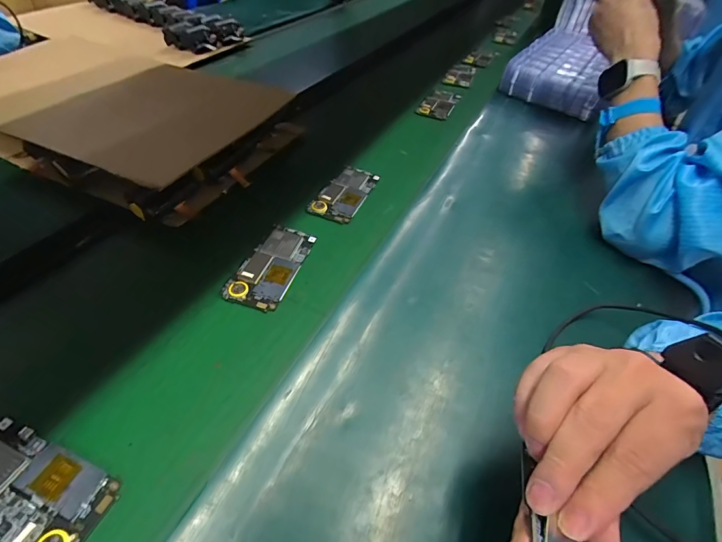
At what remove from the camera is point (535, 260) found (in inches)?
19.32

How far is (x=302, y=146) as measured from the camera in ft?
2.419

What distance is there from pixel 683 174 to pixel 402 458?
456mm

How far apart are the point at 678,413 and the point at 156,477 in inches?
13.40

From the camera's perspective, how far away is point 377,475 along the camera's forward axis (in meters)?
0.298

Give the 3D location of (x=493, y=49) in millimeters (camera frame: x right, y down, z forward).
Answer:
(370, -620, 1059)

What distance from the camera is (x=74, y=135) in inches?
20.64

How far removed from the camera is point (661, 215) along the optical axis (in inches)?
17.38

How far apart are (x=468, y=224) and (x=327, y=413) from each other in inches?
12.31

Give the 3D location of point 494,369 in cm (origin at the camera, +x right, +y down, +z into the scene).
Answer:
(13.1, 9.6, 37.0)

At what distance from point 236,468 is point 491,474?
20.5 cm

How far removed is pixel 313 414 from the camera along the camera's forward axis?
322 mm

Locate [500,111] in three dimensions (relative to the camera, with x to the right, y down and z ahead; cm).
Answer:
(27.5, -31.5, 74.9)

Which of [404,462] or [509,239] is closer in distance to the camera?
[404,462]

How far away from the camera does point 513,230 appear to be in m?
0.521

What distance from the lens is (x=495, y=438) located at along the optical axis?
0.326 meters

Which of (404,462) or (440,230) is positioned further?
(440,230)

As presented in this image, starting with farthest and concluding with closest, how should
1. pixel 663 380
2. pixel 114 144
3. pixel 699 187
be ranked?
pixel 114 144 → pixel 699 187 → pixel 663 380

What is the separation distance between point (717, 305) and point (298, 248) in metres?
0.618

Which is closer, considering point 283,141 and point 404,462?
point 404,462

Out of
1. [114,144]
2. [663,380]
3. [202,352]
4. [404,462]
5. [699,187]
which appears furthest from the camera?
[114,144]

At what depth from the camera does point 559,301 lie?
0.447 m

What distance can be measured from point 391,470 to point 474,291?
0.221 meters
